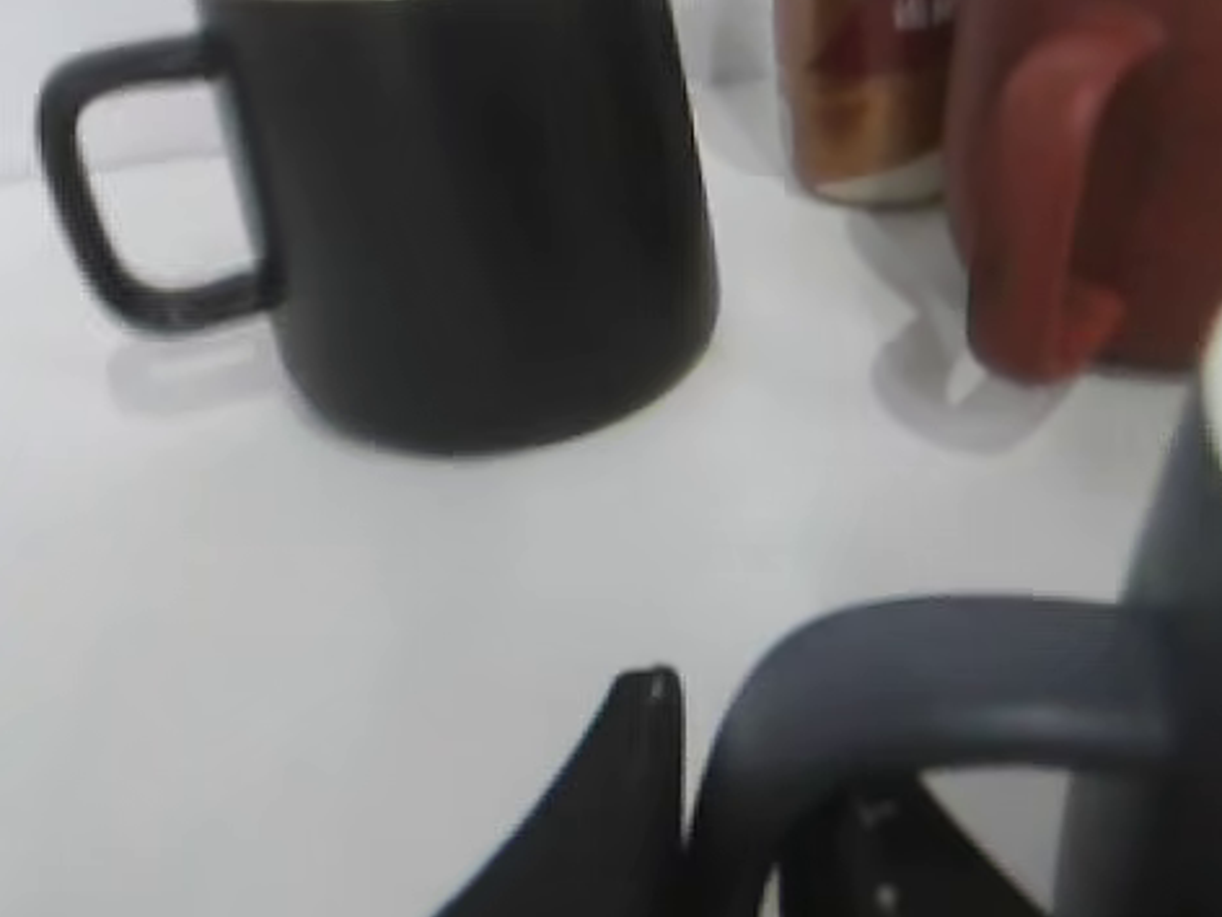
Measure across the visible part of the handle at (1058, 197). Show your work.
True span ≈ 5.8 cm
Edges: (1032, 380), (1085, 15)
Span in the image = sqrt((1085 - 1032)^2 + (380 - 15)^2) = 369 px
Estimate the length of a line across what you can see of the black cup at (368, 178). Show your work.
True span ≈ 11.1 cm
Edges: (69, 233), (691, 120)
Span in the image = sqrt((691 - 69)^2 + (233 - 120)^2) = 632 px
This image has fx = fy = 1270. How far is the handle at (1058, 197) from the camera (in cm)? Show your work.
Depth = focal length * true span / span in the image = 1270 * 5.8 / 369 = 20.0 cm
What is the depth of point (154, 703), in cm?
18.6
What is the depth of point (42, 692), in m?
0.19
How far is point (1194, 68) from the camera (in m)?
0.20
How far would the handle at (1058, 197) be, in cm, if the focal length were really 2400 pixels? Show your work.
Depth = focal length * true span / span in the image = 2400 * 5.8 / 369 = 37.7 cm
